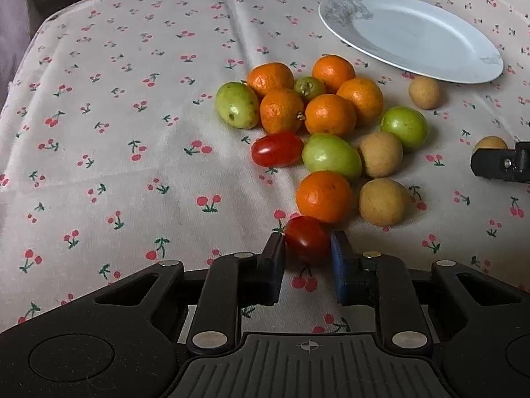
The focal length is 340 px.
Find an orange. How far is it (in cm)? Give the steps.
Pixel: (324, 196)
Edges: (298, 187), (351, 205)
Apparent size = sqrt((351 - 298)^2 + (205 - 187)^2) = 56 px
Real size: about 3.0 cm
Depth = focal length * real size / apparent size = 340 * 3.0 / 56 = 18.2 cm
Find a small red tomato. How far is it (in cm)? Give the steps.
Pixel: (278, 150)
Edges: (251, 155), (303, 145)
Apparent size = sqrt((303 - 251)^2 + (155 - 145)^2) = 53 px
Real size: about 3.2 cm
Depth = focal length * real size / apparent size = 340 * 3.2 / 53 = 20.5 cm
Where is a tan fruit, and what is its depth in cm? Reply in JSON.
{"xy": [379, 150], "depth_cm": 20.0}
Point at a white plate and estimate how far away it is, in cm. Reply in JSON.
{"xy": [410, 34], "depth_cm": 34.3}
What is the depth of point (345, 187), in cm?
17.9
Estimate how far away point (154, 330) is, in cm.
6.0
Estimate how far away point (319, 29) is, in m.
0.34
